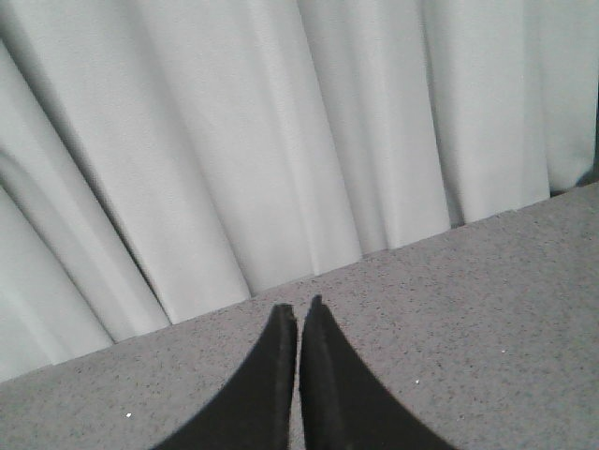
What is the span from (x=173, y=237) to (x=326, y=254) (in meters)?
0.194

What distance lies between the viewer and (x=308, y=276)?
618mm

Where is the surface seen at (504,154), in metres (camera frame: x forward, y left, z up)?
(0.598, -0.262, 0.067)

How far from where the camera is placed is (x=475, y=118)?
1.857 feet

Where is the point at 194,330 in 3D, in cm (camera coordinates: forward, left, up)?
(57.2, 13.1, -15.3)

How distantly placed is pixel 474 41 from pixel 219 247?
37.5cm

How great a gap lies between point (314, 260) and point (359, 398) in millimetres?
527

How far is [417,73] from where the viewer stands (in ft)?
1.703

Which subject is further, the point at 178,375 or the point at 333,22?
the point at 178,375

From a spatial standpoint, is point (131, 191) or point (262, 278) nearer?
point (131, 191)

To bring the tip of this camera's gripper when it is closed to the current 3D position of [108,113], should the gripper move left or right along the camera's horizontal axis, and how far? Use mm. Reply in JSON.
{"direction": "left", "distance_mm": 183}

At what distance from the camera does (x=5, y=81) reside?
0.404m

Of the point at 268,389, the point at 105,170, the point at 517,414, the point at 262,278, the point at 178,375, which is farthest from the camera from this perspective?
the point at 262,278

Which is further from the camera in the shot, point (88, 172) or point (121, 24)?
point (88, 172)

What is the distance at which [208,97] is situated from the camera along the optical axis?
49.4 cm

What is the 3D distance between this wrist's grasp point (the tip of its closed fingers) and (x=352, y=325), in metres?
0.431

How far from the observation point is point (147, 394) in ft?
1.654

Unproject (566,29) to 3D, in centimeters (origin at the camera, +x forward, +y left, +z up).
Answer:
(57.3, -32.8, 21.7)

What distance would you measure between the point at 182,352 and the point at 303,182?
245mm

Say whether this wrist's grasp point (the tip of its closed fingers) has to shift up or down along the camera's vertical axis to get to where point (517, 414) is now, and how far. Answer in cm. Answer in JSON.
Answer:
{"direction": "down", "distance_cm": 15.0}

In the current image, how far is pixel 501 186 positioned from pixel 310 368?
1.969 feet

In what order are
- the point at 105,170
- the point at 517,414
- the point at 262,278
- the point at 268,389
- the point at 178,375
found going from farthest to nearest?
1. the point at 262,278
2. the point at 178,375
3. the point at 105,170
4. the point at 517,414
5. the point at 268,389

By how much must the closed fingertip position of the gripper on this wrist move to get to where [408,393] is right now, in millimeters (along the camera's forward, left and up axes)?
(331, -105, -147)

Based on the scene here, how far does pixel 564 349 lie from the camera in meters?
0.455

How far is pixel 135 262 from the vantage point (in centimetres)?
54.1

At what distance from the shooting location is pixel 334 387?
0.077m

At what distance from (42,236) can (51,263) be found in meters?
0.031
